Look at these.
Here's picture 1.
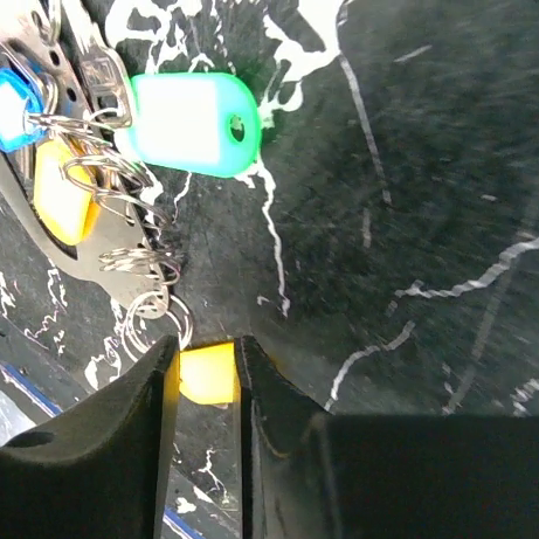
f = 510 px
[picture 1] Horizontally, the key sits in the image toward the left.
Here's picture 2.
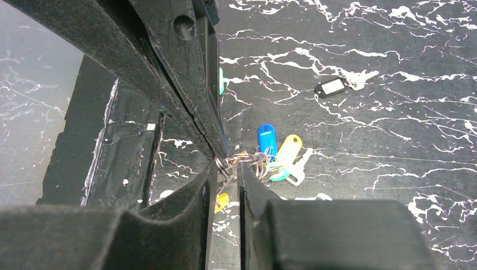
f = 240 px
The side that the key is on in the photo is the right.
